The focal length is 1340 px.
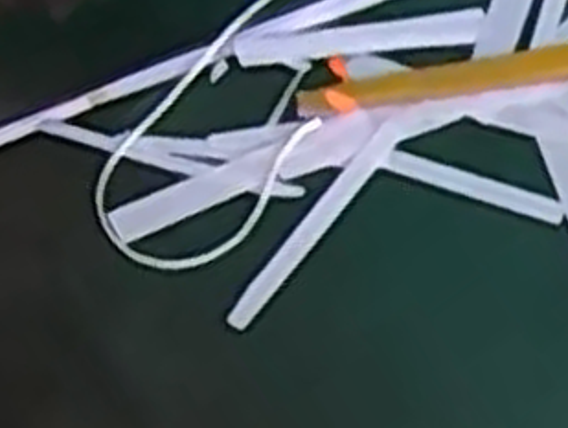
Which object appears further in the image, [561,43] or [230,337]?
[561,43]

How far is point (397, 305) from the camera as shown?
0.44 meters

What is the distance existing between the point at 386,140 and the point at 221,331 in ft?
0.31

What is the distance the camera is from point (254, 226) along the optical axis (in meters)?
0.46

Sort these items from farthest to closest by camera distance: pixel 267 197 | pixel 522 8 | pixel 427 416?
pixel 522 8, pixel 267 197, pixel 427 416

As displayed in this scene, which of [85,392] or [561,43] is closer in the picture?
[85,392]

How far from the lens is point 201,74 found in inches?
19.65

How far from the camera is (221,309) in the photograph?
1.456 ft

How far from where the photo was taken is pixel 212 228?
46.4 cm

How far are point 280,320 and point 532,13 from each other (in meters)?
0.17

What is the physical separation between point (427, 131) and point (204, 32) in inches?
3.59

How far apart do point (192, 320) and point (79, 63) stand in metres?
0.12

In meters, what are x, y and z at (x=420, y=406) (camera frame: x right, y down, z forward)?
(0.043, 0.061, 0.426)

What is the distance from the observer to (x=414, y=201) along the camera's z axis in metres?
0.46

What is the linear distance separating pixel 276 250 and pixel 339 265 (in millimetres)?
22

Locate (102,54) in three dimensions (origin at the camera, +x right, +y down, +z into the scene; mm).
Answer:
(-67, -59, 508)

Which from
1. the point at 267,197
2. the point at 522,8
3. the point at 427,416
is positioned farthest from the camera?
the point at 522,8

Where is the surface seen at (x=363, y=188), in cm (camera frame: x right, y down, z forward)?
(2.8, -0.9, 46.9)

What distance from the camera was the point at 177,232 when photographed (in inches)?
18.30

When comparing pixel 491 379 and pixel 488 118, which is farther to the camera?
pixel 488 118

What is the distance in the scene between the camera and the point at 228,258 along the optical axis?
457mm

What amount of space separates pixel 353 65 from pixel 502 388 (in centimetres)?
14.2

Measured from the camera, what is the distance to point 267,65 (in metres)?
0.50
